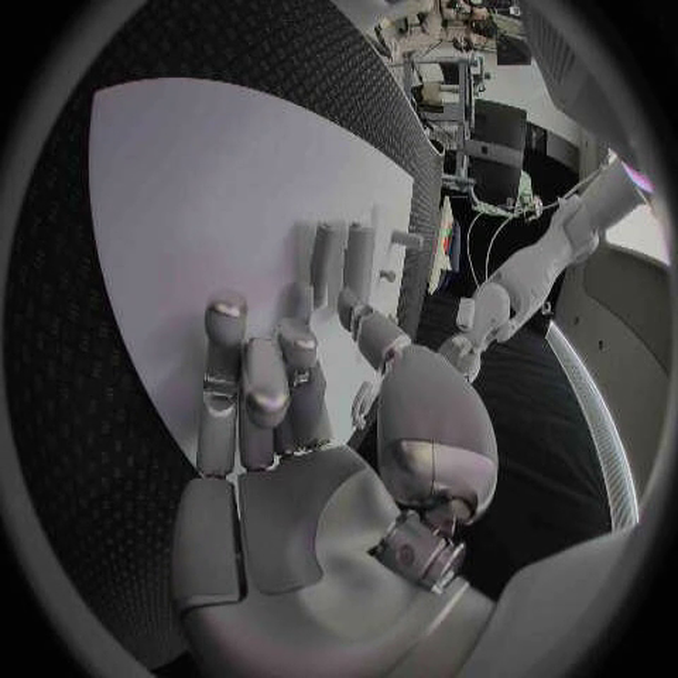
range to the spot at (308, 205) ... 12 centimetres
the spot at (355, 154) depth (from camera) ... 14 centimetres
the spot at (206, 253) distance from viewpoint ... 8 centimetres
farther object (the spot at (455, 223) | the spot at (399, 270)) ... the spot at (455, 223)
